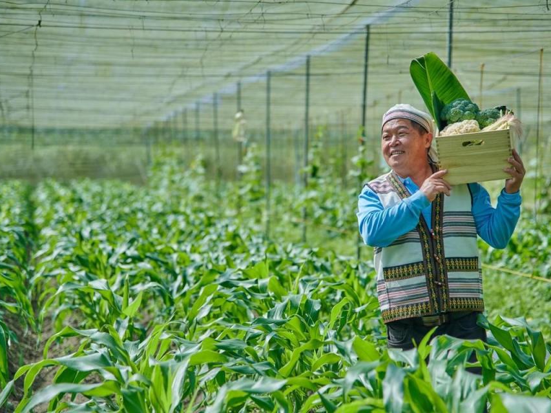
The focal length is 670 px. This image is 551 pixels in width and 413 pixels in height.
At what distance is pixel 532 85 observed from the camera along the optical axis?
11602 millimetres

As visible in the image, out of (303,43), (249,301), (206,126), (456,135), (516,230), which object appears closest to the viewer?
(456,135)

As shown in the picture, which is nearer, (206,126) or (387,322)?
(387,322)

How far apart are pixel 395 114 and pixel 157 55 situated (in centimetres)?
562

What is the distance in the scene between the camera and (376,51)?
8038 mm

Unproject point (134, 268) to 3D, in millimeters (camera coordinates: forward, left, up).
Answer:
(4788, 1006, -445)

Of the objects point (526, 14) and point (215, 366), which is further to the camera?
point (526, 14)

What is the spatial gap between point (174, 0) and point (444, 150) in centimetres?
315

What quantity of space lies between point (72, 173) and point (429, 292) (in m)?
26.1

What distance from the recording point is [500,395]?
70.8 inches

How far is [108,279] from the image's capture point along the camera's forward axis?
4.76 meters

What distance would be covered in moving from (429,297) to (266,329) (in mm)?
732

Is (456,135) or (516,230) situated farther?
(516,230)

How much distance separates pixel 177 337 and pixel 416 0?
3033mm

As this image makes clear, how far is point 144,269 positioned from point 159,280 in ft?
0.41

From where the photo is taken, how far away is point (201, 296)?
140 inches

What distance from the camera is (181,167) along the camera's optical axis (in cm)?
1578

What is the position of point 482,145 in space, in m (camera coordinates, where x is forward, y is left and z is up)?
(2.62, -0.81, 0.24)

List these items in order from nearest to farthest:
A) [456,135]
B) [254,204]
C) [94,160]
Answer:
[456,135] → [254,204] → [94,160]

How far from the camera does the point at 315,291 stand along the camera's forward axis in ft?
12.3

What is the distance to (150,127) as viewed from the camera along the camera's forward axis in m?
24.9

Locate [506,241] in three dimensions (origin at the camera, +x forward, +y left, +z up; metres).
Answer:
(2.74, -0.95, -0.15)

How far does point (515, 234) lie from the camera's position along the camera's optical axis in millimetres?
7968
